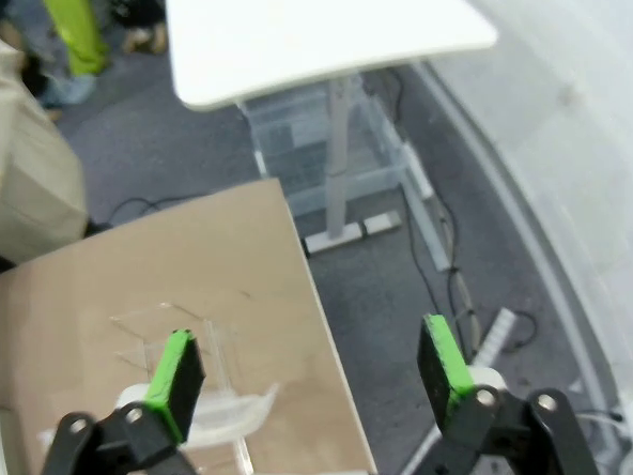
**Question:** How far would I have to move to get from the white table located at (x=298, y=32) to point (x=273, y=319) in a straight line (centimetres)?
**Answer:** 49.7

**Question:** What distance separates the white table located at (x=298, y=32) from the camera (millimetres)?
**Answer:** 626

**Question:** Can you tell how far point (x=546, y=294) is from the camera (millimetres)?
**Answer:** 1207

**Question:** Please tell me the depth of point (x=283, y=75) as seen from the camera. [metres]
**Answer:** 0.582

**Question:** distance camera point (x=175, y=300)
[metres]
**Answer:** 0.437

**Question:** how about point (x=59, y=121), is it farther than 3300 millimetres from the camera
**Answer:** Nope.

